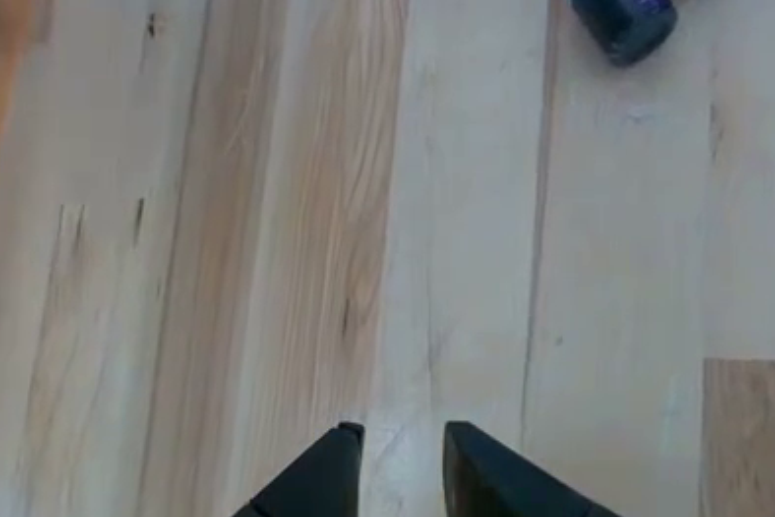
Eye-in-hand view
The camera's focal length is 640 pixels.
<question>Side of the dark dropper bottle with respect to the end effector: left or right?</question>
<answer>right</answer>
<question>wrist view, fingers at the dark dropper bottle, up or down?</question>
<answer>up</answer>
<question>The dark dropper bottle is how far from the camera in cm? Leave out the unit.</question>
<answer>16.6</answer>
